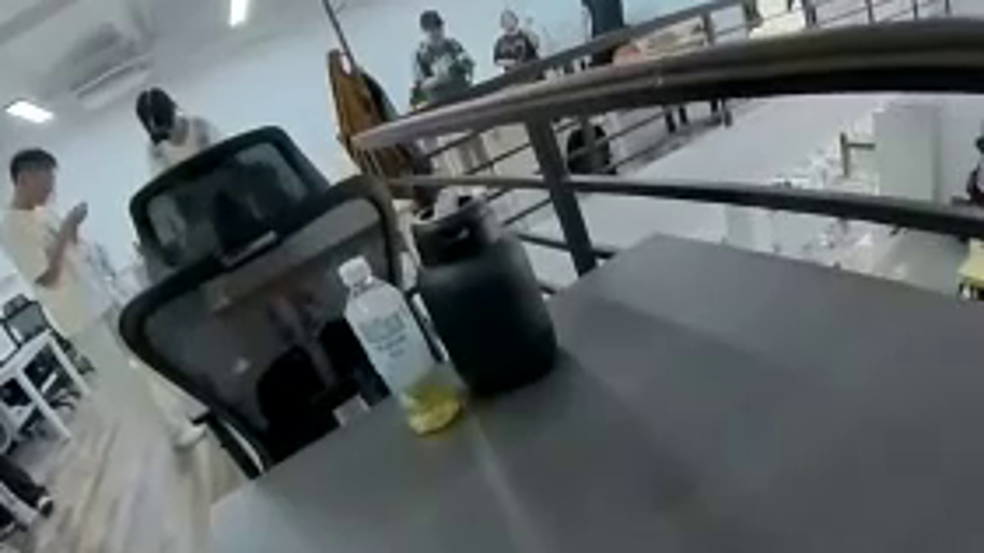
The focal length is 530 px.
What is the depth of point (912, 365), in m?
0.397
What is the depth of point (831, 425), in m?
0.390
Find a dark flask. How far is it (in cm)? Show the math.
Position in the image: (488, 306)
Opposite edges: (440, 215), (525, 384)
Apparent size = √((525 − 440)² + (384 − 215)²) = 189 px
Real size ≈ 20.6 cm
Depth = focal length × real size / apparent size = 530 × 20.6 / 189 = 57.8 cm
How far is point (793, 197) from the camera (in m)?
0.653
